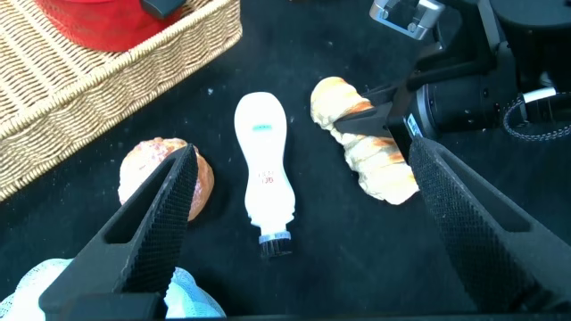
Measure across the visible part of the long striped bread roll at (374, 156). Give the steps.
Actual span ≈ 14.1 cm
Endpoints: (320, 81), (405, 200)
Apparent span = √((405 − 320)² + (200 − 81)²) = 146 px
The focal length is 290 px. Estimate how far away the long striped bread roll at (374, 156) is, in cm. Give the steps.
Distance = focal length × actual span / apparent span = 290 × 14.1 / 146 = 28.0 cm
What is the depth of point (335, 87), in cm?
28.6
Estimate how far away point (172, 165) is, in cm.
10.5
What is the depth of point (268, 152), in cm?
25.4
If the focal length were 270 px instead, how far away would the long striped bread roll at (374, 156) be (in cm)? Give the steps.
Distance = focal length × actual span / apparent span = 270 × 14.1 / 146 = 26.1 cm
